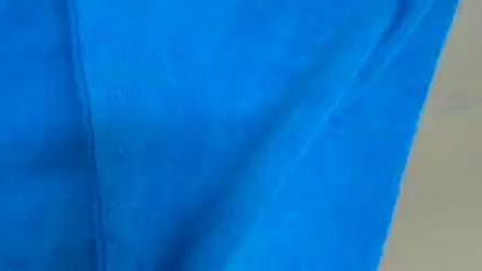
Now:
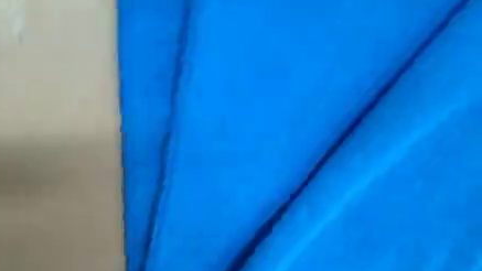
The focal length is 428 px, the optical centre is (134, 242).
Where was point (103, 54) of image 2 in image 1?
out of view
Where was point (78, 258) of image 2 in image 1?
out of view
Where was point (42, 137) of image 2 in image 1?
out of view
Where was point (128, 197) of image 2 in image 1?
out of view
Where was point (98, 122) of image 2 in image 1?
out of view
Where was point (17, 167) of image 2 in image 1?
out of view
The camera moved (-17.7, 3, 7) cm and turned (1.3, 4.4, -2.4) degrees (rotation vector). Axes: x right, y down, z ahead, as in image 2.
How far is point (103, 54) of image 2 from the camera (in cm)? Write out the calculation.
Same point in image 1: out of view, so can't triangulate
Depth ≈ 21.0 cm
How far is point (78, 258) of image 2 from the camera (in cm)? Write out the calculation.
Same point in image 1: out of view, so can't triangulate
Depth ≈ 24.6 cm
